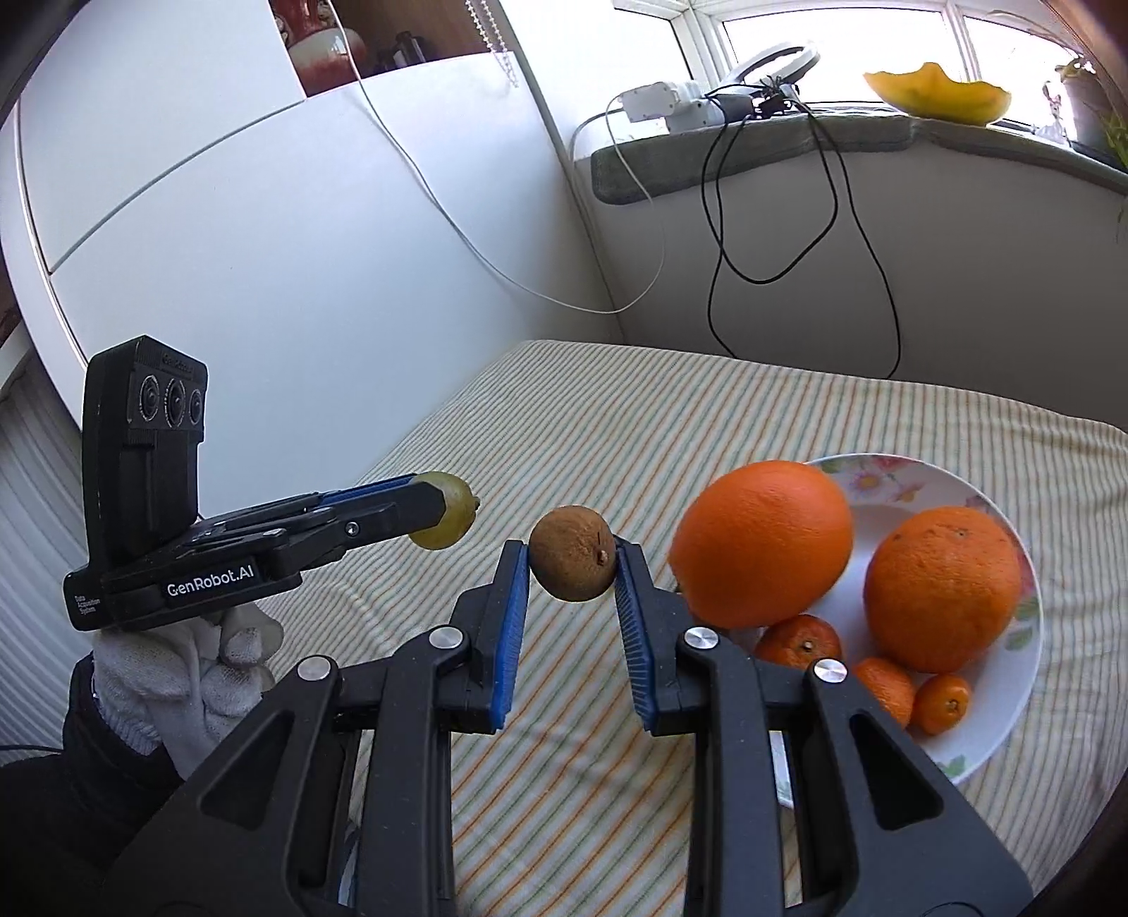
(1) Tell me which is wider in reality: the big orange @ [765, 539] or the kiwi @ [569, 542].
Solution: the big orange
(2) Look at the white plate @ [887, 488]. Is the kiwi closer to the camera than that, or farther?
Solution: closer
(3) Moving the kiwi toward the big orange @ [765, 539]: is that a move to the left or to the right in this view?
Solution: right
(4) Pick the kiwi as your reference: is the white plate @ [887, 488] to the left or to the right in the frame?
Solution: right
